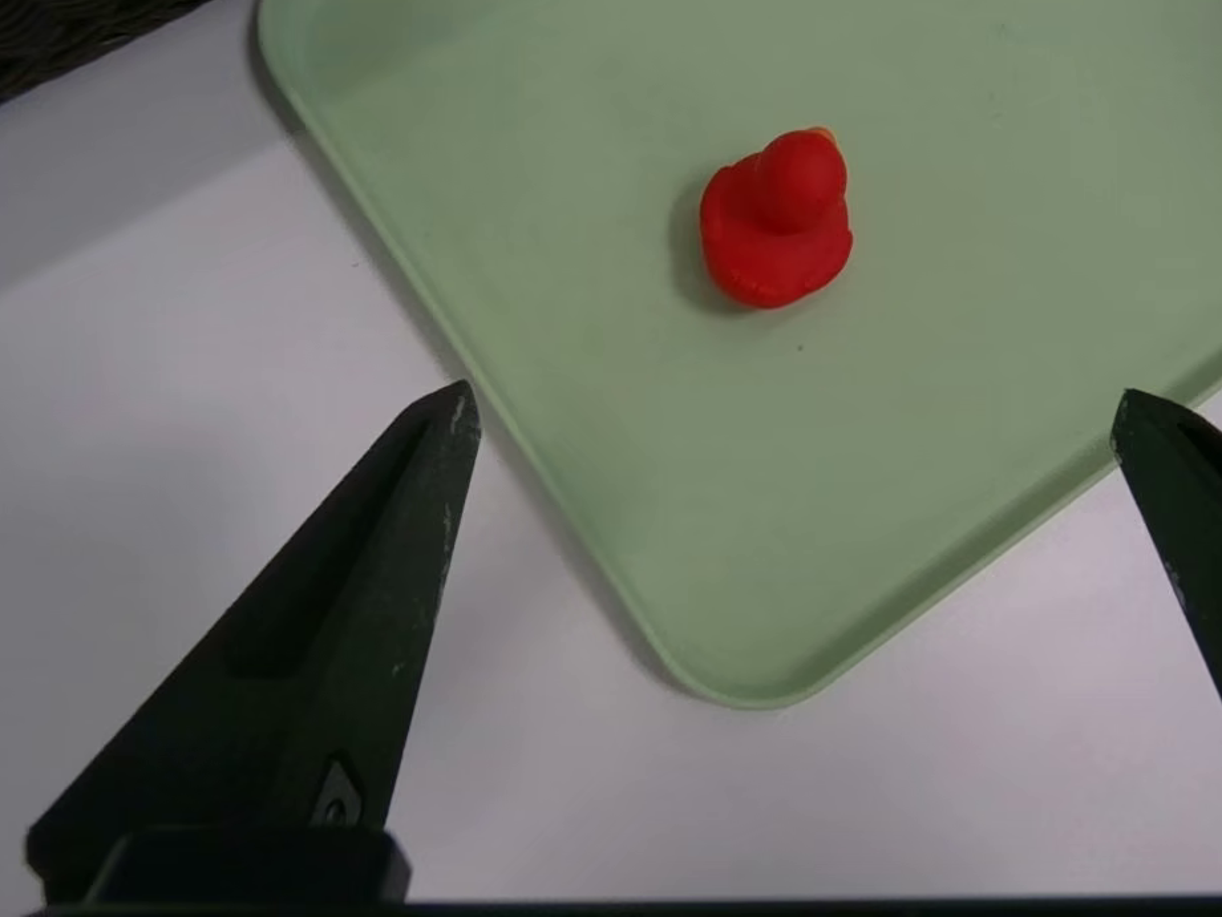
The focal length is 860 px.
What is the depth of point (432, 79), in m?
0.263
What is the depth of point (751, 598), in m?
0.258
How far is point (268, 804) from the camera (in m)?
0.064
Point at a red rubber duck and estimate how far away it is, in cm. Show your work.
Pixel: (775, 207)
Edges: (768, 145), (782, 306)
Size in pixels = √((782 - 768)² + (306 - 145)²) = 162 px
Actual size ≈ 4.5 cm
Distance = focal length × actual size / size in pixels = 860 × 4.5 / 162 = 23.9 cm
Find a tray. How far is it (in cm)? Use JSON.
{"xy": [1164, 137], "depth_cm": 29.6}
